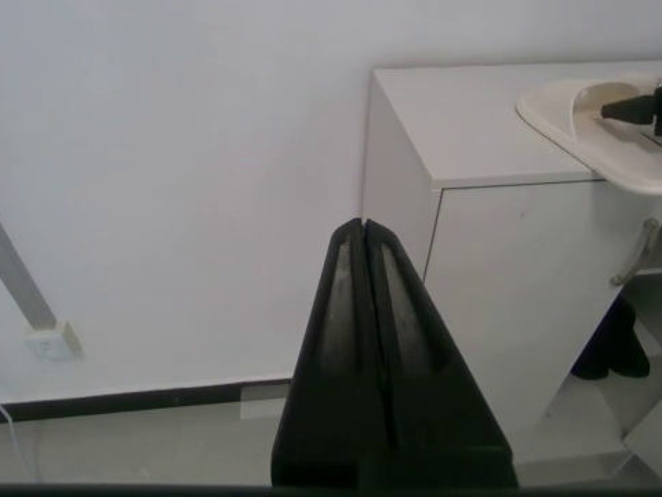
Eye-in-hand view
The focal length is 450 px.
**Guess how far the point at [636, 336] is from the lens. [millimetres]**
670 millimetres

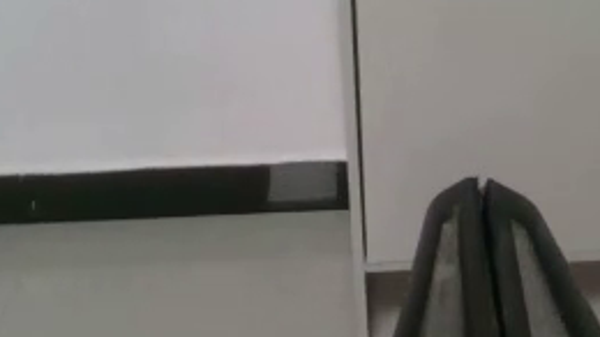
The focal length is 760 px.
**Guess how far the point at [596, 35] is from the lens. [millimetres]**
485 millimetres

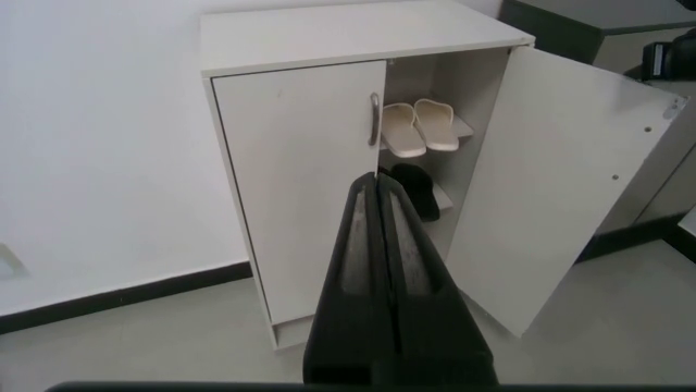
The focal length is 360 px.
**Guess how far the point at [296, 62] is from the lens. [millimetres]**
404 millimetres

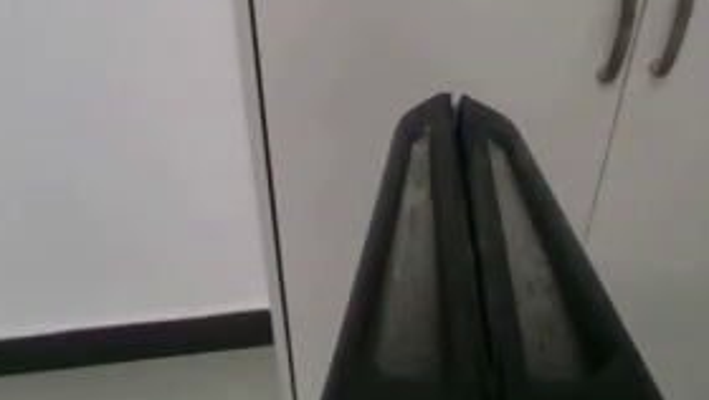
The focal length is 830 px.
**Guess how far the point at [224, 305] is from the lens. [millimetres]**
950 millimetres

